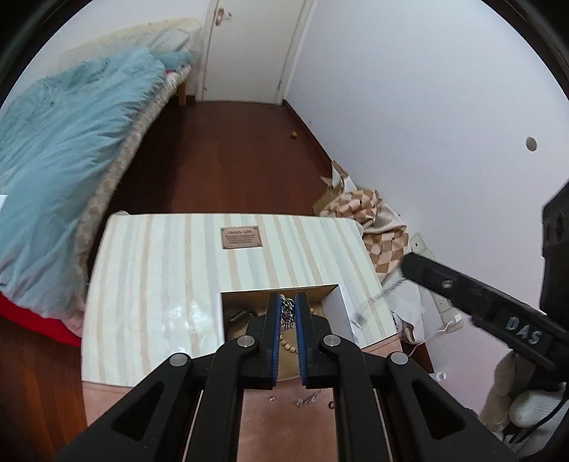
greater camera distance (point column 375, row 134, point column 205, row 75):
point column 205, row 75
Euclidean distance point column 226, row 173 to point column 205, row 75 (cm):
136.5
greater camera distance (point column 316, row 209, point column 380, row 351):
point column 316, row 209
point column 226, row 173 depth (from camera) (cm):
119.2
